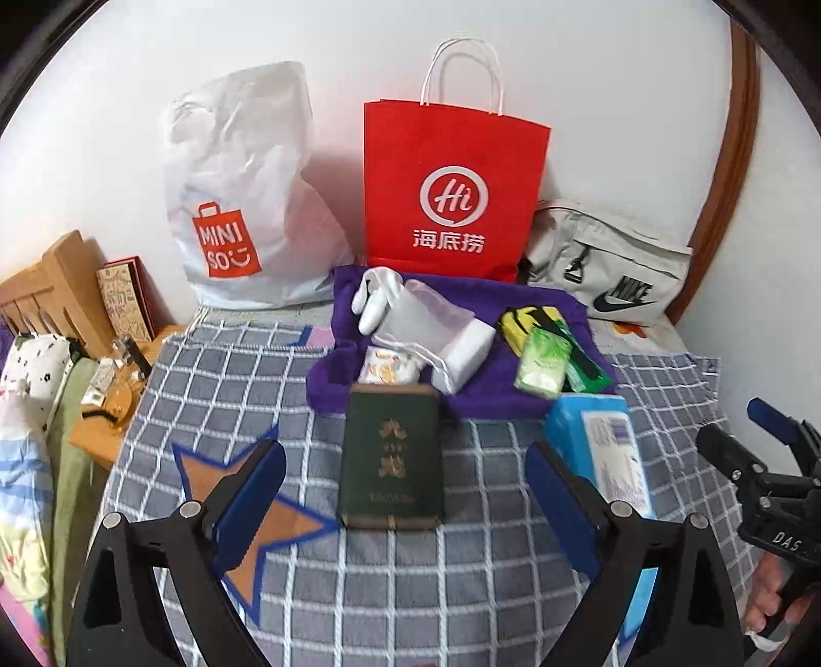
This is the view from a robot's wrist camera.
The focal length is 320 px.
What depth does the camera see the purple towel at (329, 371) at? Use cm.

31.0 centimeters.

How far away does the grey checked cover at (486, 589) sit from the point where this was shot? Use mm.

211 millimeters.

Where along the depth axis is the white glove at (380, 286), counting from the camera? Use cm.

35.4 centimeters.

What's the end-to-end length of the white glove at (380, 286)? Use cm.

8.1 centimeters.

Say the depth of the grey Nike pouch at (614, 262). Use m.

0.395 meters.

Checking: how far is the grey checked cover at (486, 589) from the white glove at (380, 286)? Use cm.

33.0 centimeters.

